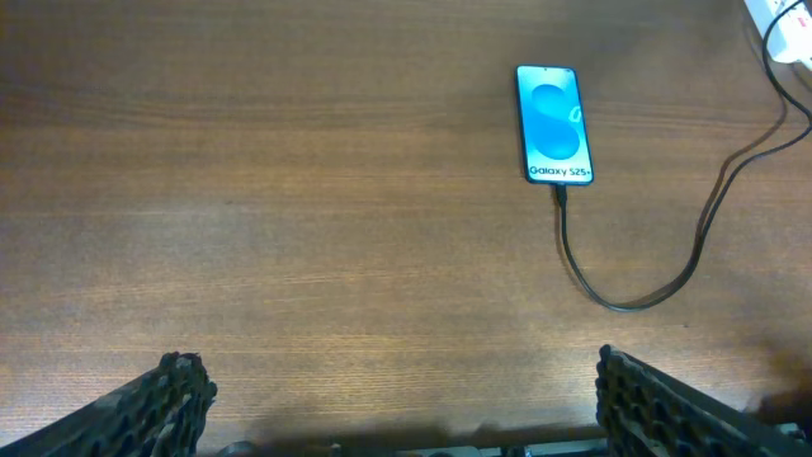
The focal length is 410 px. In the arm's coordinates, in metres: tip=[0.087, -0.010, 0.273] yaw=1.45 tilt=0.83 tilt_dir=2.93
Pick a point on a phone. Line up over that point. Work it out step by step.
Phone: at (551, 113)
Spot straight below the gripper: (370, 386)
Error right in the image ≈ 0.196 m
Error up in the image ≈ 0.297 m
Image right, in the arm's axes = (cos(yaw), sin(yaw)) = (cos(1.45), sin(1.45)) = (0.121, 0.993)
Image up, in the arm's axes = (-sin(yaw), cos(yaw)) = (-0.993, 0.121)
Move = error right × image right + error up × image up = 0.196 × (0.121, 0.993) + 0.297 × (-0.993, 0.121) = (-0.271, 0.231) m
New position = tip + move = (0.087, -0.010) + (-0.271, 0.231) = (-0.184, 0.221) m
Distance to move = √((-0.271)² + 0.231²) = 0.356 m
Lined up already (within 0.02 m)? 0.356 ≥ 0.02, so no
